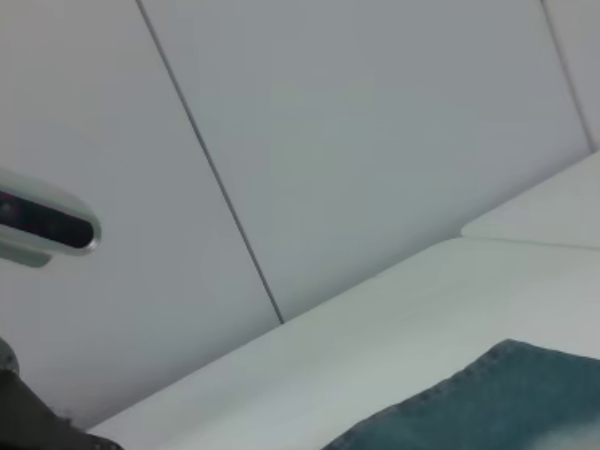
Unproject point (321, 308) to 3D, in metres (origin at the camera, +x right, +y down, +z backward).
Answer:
(0.021, 0.082, -0.953)

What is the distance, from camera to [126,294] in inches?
36.14

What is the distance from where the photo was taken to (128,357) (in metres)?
0.924

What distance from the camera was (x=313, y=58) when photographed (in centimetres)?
95.6

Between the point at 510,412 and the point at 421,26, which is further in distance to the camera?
the point at 421,26

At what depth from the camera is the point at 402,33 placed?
0.986m

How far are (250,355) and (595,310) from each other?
33.8 cm

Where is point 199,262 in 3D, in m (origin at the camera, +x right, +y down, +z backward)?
(-0.097, 0.036, -0.940)

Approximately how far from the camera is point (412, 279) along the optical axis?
3.038ft

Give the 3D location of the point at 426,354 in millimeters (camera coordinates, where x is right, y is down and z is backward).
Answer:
(96, 98, -739)

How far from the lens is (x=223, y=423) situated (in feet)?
2.525

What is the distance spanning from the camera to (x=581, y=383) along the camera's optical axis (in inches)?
23.19

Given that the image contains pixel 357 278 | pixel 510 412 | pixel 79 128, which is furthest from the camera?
pixel 357 278

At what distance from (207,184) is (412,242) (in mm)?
228

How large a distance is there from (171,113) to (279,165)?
0.118 metres

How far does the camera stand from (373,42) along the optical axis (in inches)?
38.42

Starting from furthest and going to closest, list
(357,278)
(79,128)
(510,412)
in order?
(357,278) → (79,128) → (510,412)

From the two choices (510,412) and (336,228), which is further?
(336,228)

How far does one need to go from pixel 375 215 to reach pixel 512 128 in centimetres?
17.9

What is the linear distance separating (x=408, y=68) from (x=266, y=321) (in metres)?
0.292

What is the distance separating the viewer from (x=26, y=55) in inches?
34.00

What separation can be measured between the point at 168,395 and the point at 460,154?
1.288ft

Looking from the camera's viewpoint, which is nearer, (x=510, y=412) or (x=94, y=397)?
(x=510, y=412)
